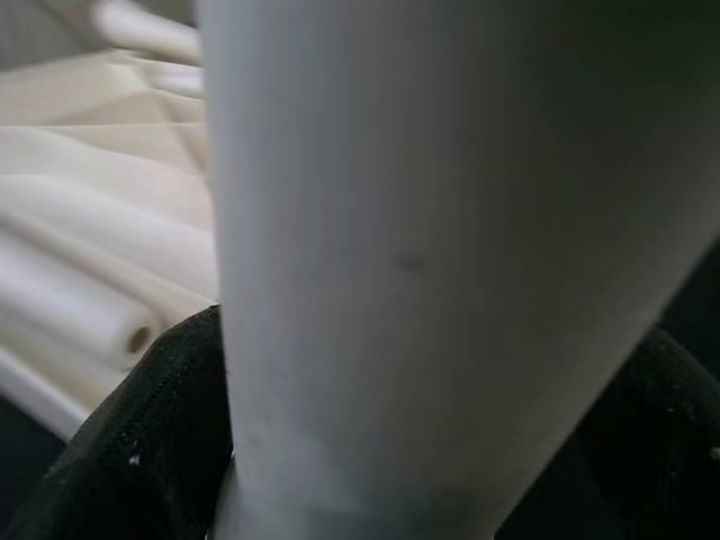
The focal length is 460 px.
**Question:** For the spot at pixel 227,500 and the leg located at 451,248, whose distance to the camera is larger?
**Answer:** the spot at pixel 227,500

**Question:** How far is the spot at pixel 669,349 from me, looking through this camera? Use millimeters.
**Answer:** 64 mm

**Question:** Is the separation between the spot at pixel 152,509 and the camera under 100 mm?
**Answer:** yep

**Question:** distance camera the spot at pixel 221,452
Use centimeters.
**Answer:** 7.0 cm

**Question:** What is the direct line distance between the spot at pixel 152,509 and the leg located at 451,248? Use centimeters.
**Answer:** 5.2 cm

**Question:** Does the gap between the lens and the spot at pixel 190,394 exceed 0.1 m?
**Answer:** nope

